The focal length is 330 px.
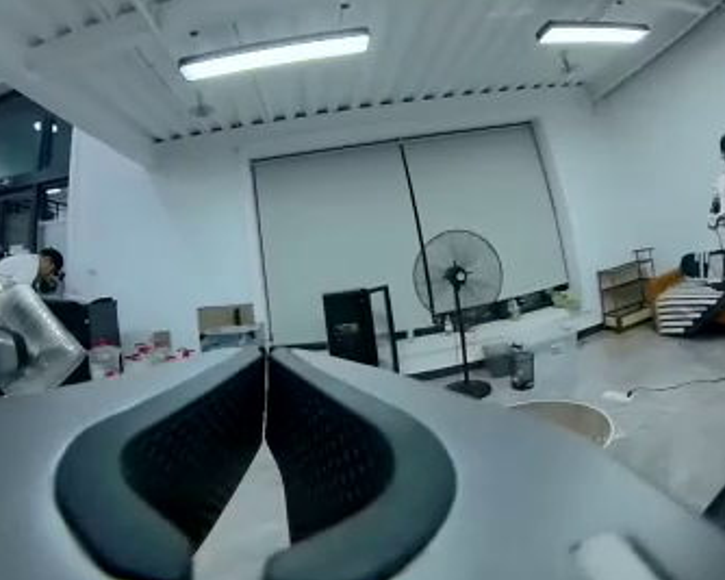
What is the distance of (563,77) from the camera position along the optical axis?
3.344 metres

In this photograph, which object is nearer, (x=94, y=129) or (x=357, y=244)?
(x=94, y=129)

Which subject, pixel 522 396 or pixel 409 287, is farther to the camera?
pixel 409 287

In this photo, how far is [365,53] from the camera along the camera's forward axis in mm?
2280

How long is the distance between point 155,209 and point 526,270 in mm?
4434

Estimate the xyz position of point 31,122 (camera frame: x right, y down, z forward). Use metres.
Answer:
(-4.800, -2.228, 2.841)

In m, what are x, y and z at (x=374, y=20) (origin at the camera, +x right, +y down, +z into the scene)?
(0.191, -1.867, 1.883)

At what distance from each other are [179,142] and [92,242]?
1713mm

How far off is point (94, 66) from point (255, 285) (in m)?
2.630

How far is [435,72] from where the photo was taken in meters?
2.821

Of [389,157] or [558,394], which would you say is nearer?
[558,394]

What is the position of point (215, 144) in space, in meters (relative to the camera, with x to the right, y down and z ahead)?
(-1.654, -1.646, 3.269)

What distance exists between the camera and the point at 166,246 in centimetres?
333.4

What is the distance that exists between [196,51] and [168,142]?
1883mm

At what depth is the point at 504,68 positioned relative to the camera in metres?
2.947

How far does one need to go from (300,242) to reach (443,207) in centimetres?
168.2

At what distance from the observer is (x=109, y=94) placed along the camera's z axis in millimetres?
1880

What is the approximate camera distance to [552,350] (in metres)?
3.381

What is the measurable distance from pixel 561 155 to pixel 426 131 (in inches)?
68.43

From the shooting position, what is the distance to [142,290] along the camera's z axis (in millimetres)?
3337

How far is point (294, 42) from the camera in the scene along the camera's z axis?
1.482m
